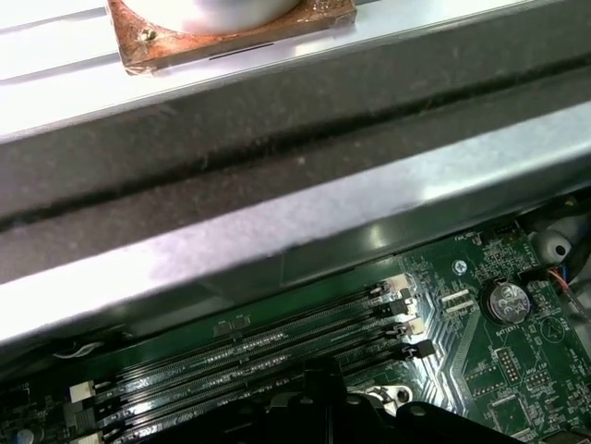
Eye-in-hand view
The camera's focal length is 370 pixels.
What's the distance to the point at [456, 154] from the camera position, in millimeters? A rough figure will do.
It's roughly 39 mm from the lens.
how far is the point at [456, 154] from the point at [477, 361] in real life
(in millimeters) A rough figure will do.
I get 171 mm.
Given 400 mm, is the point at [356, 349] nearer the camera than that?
yes
